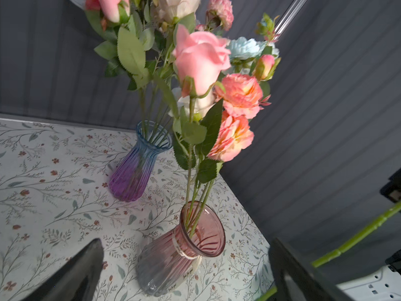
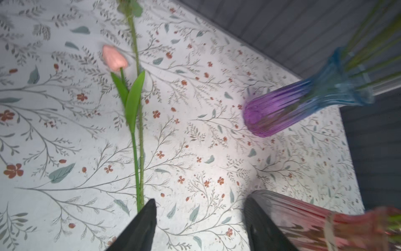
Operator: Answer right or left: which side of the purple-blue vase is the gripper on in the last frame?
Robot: left
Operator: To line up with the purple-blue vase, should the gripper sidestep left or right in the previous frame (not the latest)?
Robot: left
